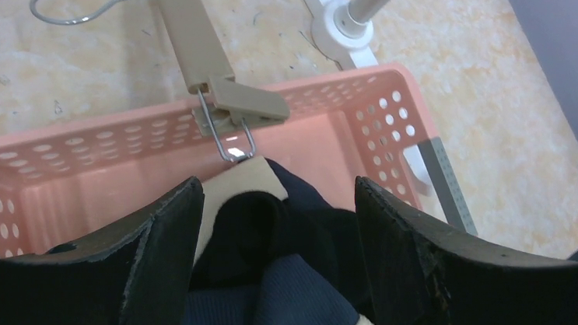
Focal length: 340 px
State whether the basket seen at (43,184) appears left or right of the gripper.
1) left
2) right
1)
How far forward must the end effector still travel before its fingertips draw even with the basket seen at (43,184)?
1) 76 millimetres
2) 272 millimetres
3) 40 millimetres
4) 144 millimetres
3)
